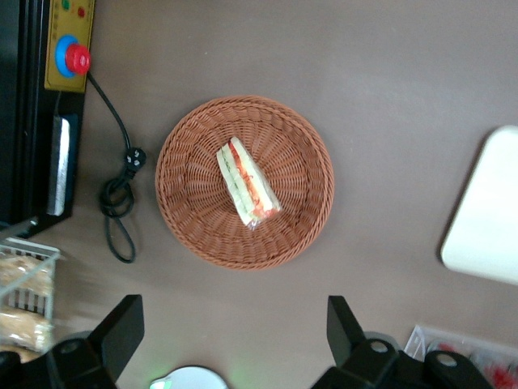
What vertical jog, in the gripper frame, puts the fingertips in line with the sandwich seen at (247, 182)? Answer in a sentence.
In the wrist view, the vertical jog that puts the tool tip in line with the sandwich seen at (247, 182) is 2.5 centimeters up.
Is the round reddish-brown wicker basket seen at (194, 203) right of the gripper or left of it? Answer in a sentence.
To line up with the round reddish-brown wicker basket seen at (194, 203), the gripper must shift left.
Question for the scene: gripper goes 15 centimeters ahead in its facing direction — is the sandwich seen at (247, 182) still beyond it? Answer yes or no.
Yes
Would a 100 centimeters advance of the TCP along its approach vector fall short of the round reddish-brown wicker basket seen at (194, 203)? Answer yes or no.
No
